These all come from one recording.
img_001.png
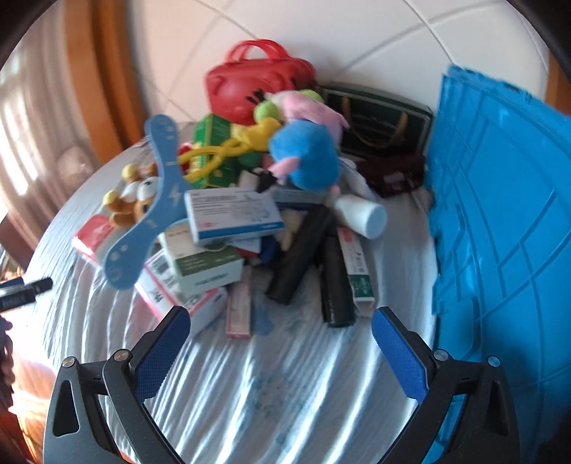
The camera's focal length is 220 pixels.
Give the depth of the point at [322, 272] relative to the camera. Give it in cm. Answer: 27.4 cm
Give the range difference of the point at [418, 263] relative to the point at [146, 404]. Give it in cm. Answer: 11.5 cm
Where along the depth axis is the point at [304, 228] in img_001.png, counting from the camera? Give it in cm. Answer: 29.5 cm
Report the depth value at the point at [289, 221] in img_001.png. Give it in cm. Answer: 30.7 cm
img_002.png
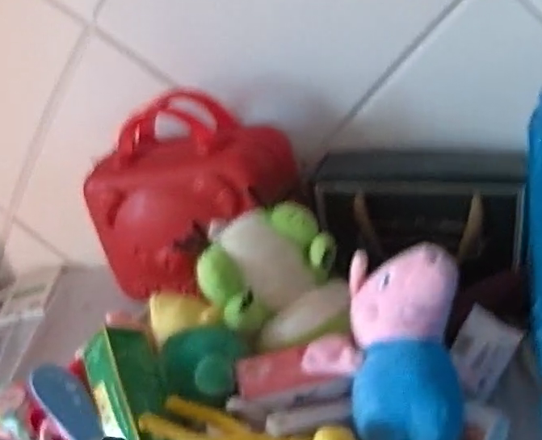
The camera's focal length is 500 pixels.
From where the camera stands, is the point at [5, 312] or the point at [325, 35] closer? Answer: the point at [325, 35]
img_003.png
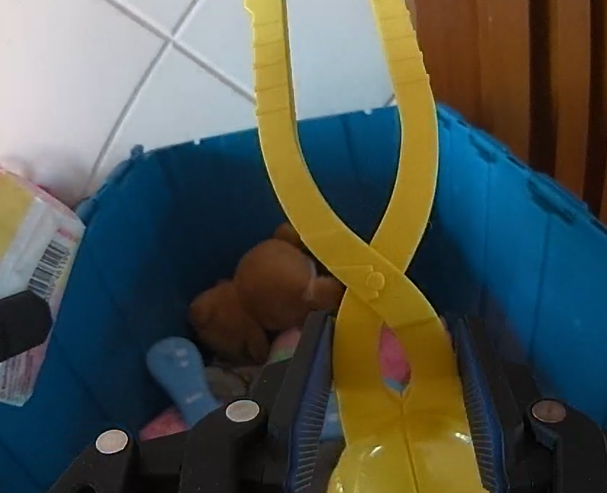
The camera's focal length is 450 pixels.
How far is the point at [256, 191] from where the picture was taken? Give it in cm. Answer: 58.5 cm
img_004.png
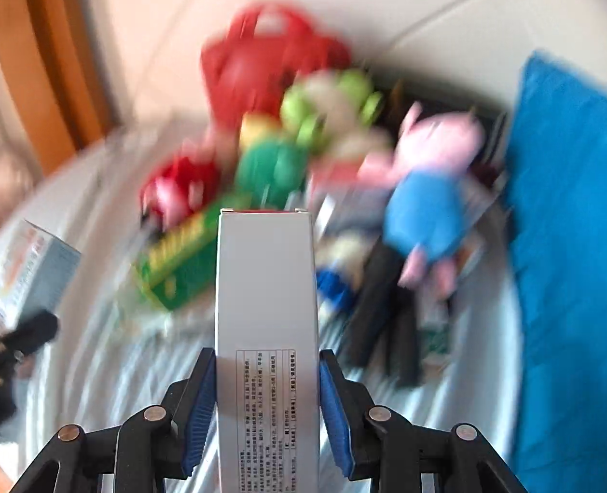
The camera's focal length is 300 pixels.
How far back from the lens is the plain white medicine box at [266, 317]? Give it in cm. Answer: 10.9 cm
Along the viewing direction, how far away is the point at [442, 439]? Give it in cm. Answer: 6.5 cm
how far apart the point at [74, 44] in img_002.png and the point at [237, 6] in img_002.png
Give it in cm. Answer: 29.5 cm
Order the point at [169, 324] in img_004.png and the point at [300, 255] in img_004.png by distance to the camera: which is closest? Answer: the point at [300, 255] in img_004.png
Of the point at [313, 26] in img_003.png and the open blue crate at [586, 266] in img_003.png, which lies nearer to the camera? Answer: the open blue crate at [586, 266] in img_003.png
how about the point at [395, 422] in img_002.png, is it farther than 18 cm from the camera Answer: yes
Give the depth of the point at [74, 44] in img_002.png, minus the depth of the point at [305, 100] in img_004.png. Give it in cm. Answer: 37.1 cm
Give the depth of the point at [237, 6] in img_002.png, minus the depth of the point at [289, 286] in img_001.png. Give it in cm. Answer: 42.6 cm
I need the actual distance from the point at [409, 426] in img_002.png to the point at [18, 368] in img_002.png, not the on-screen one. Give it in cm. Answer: 58.1 cm
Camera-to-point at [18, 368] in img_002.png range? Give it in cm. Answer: 65.5 cm
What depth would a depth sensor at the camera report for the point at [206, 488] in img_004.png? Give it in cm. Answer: 18.4 cm
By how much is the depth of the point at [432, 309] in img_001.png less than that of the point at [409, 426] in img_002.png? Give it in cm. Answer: 11.6 cm
